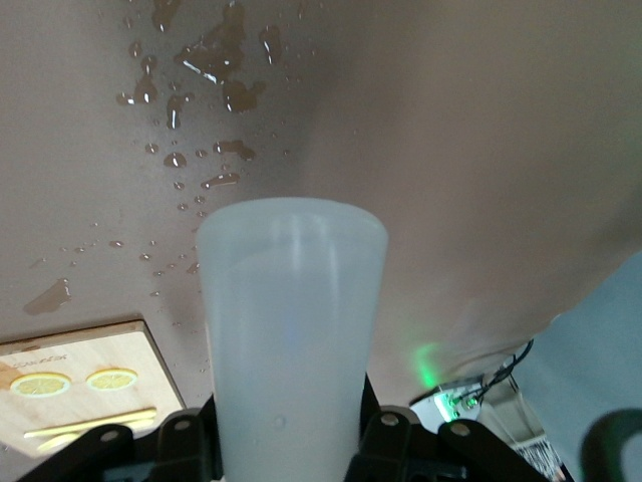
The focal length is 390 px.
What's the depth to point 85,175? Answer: 29.0 cm
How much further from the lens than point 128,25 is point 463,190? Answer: 20.9 cm
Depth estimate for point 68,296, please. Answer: 38.5 cm
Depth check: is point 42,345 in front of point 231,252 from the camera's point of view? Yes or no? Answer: No
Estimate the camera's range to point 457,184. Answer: 42.1 cm
